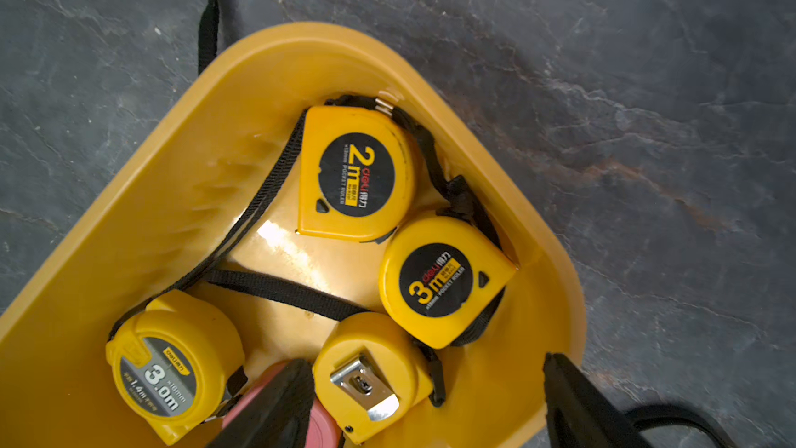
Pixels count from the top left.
What is the projected distance from the fingertips to the tape measure near (175, 356) along the approach direction in cm? 4.0 centimetres
Where's the tape measure near (175, 356) relative to the claw, left or right? Left
